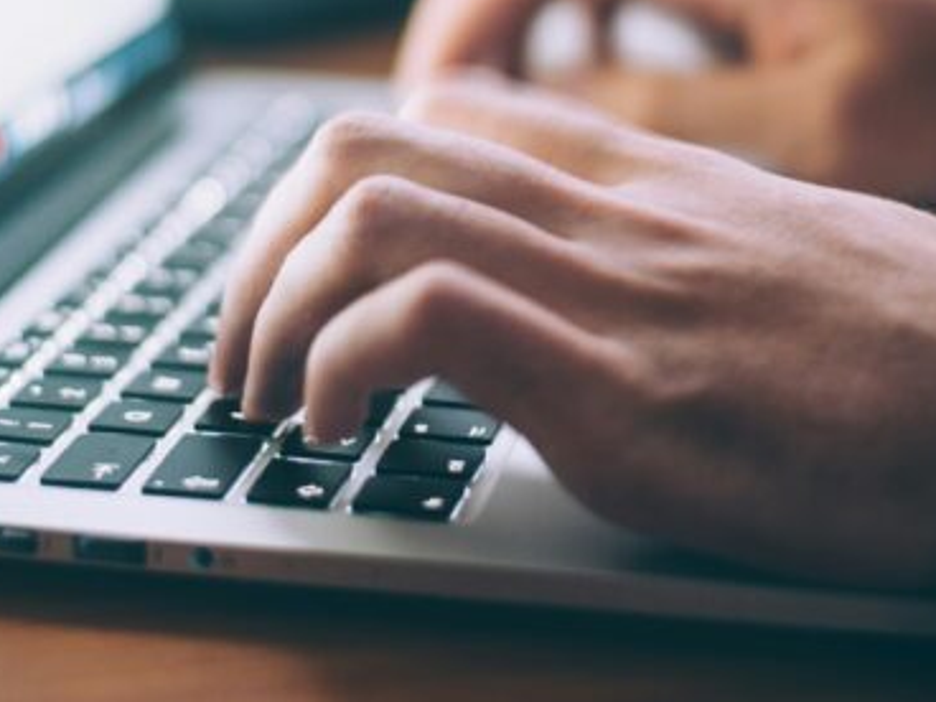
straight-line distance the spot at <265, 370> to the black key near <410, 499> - 3.2 centimetres
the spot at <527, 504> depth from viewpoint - 44.3 centimetres
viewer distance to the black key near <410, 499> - 44.3 centimetres
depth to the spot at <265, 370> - 45.4 centimetres
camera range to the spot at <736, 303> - 44.3 centimetres
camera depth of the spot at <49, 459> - 45.7 centimetres
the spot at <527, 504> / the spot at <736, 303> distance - 4.6 centimetres
